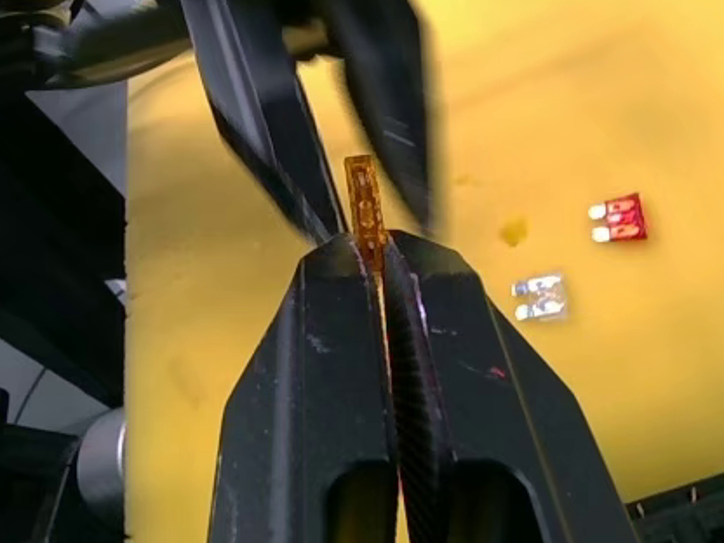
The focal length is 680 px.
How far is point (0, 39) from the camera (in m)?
0.296
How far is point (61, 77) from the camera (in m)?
0.160
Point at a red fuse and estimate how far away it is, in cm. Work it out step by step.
Location: (618, 220)
Edges: (595, 223), (645, 215)
Apparent size = sqrt((645 - 595)^2 + (223 - 215)^2) = 51 px
True size: about 1.8 cm
Distance from the camera = focal length * true size / apparent size = 680 * 1.8 / 51 = 24.0 cm
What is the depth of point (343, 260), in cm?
8.5
